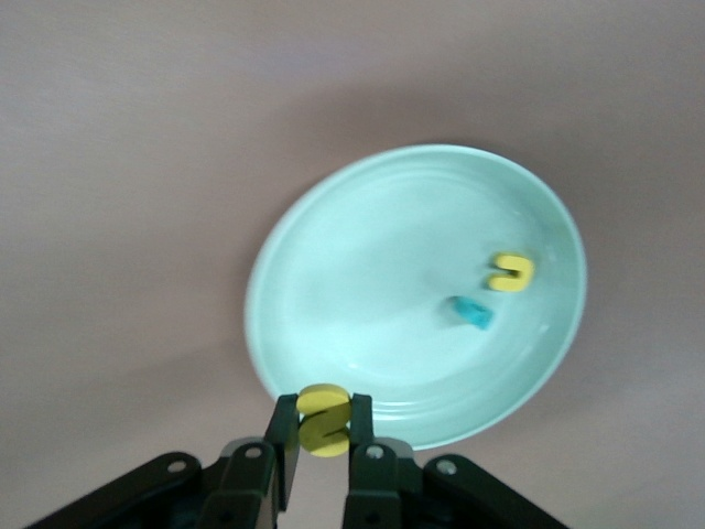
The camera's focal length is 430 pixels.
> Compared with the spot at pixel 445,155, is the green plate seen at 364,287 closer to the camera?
no
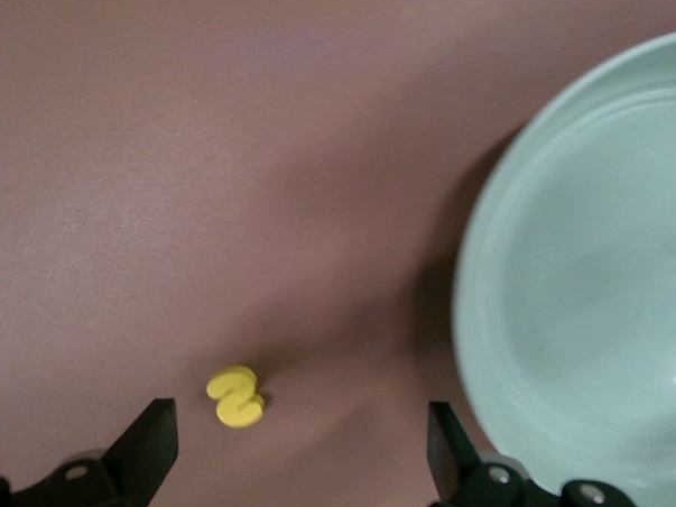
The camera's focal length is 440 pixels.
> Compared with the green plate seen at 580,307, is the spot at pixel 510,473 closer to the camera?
yes
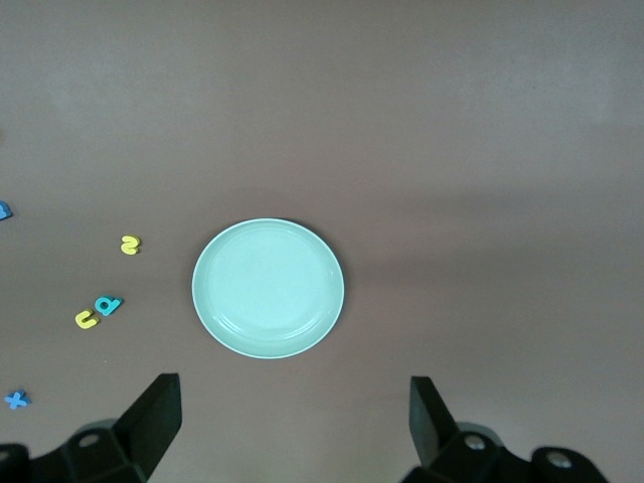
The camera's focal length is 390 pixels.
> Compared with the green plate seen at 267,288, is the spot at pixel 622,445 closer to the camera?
no
